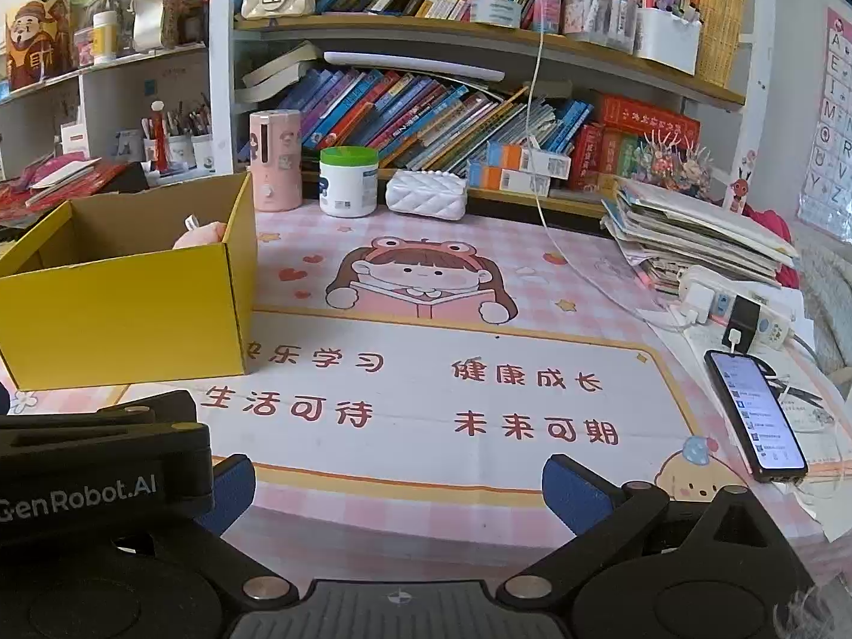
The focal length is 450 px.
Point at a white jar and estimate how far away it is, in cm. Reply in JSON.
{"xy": [348, 183], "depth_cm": 63.5}
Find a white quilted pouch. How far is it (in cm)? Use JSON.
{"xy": [426, 194], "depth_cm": 65.5}
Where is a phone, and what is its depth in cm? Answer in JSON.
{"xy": [756, 415], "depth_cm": 31.5}
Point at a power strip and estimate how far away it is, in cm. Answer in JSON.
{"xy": [773, 329], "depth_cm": 41.6}
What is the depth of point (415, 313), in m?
0.46
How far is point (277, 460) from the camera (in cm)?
29.3
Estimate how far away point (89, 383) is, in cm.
32.7
